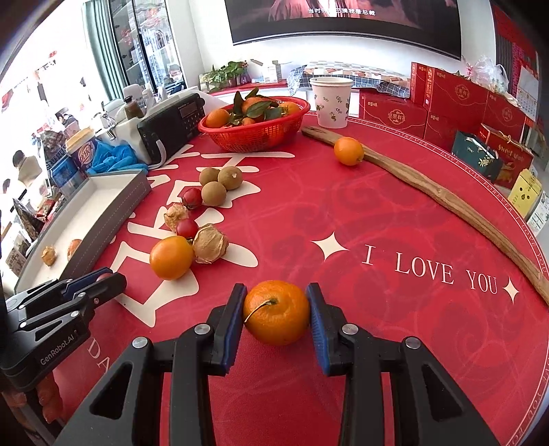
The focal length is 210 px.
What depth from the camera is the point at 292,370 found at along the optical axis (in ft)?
0.348

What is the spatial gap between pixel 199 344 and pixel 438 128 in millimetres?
1405

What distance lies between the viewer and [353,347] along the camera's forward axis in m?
0.068

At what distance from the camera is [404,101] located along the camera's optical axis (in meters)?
0.926

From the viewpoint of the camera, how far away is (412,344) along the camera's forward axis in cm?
6.3

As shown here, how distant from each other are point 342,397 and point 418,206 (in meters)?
0.181

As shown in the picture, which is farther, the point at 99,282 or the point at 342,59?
the point at 342,59

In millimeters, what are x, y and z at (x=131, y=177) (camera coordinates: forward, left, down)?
(255, 217, -85)

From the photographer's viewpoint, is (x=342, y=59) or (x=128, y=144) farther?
(x=342, y=59)

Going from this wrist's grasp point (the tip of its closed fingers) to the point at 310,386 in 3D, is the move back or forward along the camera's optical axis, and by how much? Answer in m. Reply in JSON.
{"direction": "back", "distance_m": 0.031}

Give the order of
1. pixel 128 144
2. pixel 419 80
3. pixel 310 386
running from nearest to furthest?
pixel 310 386, pixel 128 144, pixel 419 80

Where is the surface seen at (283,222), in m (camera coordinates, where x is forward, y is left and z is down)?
(0.184, -0.006, -0.010)

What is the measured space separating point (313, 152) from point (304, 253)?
160mm

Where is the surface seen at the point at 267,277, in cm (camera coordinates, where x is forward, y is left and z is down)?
(15.1, 0.6, 3.0)

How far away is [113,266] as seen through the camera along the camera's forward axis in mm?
177

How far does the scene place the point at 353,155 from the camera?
21.1cm

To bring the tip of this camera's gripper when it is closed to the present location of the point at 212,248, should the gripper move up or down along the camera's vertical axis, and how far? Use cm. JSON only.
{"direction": "up", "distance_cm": 2.7}

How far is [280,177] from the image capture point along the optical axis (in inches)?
9.02

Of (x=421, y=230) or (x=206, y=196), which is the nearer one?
(x=421, y=230)

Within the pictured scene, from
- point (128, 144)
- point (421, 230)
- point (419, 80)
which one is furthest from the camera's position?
point (419, 80)

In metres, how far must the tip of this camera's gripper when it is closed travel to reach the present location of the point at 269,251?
0.044

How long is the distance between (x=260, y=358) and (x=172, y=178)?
264 millimetres

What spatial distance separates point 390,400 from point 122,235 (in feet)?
0.978

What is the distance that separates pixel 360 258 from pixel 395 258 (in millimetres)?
29

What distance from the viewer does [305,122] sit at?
0.339 metres

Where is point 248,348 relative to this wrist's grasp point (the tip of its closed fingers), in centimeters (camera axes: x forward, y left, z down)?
(-1.1, 1.8, 3.4)

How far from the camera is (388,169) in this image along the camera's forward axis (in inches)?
8.39
